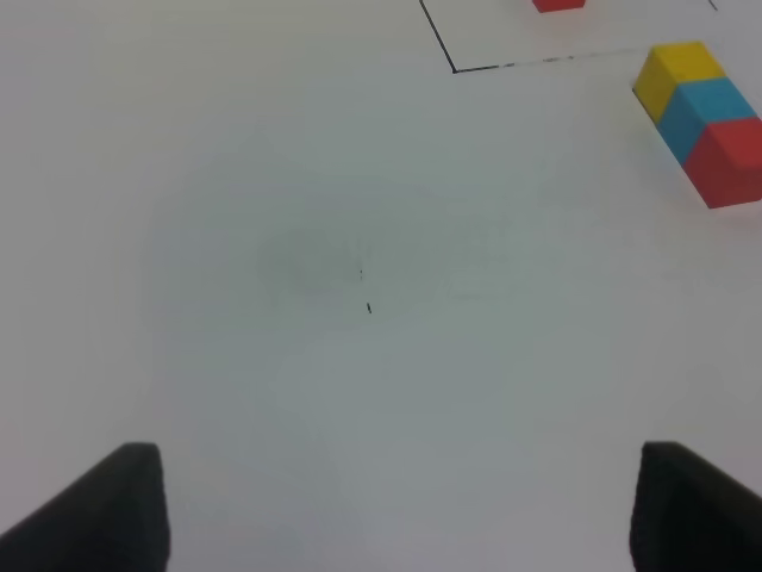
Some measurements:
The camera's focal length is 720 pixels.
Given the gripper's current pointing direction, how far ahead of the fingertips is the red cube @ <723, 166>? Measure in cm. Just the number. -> 34.1
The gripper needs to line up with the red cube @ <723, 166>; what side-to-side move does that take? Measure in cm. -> right: 20.6
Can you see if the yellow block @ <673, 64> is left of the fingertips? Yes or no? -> No
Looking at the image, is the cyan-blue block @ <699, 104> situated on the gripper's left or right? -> right
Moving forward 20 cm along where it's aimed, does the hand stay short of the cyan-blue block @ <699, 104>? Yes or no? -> Yes
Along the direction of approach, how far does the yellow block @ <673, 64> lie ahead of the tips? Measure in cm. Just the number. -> 40.6
